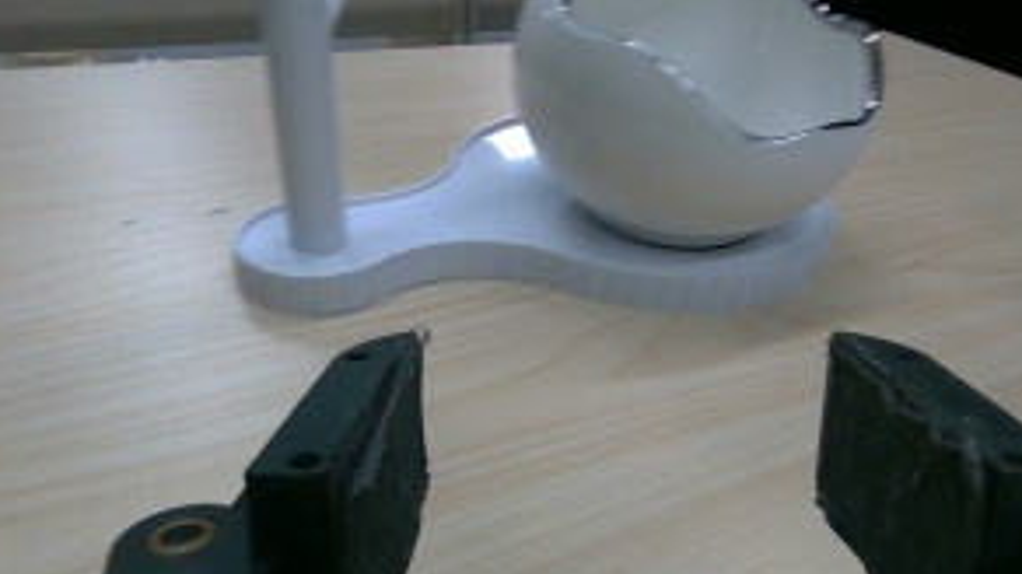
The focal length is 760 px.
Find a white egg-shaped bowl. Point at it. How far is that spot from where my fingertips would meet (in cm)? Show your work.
Where the fingertips would meet: at (627, 383), depth ≈ 11.4 cm
White egg-shaped bowl: at (663, 131), depth ≈ 23.7 cm
Forward = object depth - fingertip depth = 23.7 - 11.4 = 12.3 cm
Right of the fingertips ≈ 2.2 cm
Down from the fingertips ≈ -7.1 cm
Distance = √(forward² + right² + down²) = √(12.3² + 2.2² + (-7.1)²) = 14.4 cm
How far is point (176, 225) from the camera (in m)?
0.293
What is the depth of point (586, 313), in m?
0.273
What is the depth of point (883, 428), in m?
0.087
